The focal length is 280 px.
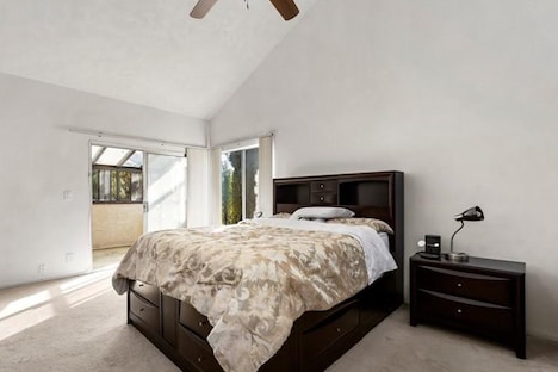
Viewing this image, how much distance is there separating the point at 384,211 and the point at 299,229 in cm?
103

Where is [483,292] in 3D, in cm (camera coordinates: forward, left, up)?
(240, -155, -84)

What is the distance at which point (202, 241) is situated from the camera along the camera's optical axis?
1.91 metres

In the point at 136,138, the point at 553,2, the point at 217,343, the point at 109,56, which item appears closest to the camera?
the point at 217,343

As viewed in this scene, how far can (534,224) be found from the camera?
2.66m

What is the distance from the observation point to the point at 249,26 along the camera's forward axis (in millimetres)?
3909

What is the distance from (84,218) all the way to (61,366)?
264 cm

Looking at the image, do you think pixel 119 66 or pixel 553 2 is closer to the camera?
pixel 553 2

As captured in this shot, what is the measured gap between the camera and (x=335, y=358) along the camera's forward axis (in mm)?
2021

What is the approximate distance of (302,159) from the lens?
4065 mm

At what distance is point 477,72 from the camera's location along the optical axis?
290 cm

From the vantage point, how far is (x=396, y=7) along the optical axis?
11.0 ft

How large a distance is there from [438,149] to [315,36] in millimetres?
2177

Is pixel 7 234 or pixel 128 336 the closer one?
pixel 128 336

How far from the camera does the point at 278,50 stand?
4428mm

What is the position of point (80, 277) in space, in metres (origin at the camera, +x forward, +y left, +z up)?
(3.64, 2.88, -1.32)

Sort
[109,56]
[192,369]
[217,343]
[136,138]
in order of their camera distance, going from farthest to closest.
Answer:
[136,138] > [109,56] > [192,369] > [217,343]

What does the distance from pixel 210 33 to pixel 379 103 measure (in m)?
2.33

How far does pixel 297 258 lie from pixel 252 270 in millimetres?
354

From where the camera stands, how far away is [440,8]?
311 cm

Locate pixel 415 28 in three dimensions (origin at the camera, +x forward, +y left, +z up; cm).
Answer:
(325, -137, 163)

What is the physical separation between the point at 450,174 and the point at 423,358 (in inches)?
67.9

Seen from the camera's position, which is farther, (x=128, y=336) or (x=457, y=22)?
(x=457, y=22)
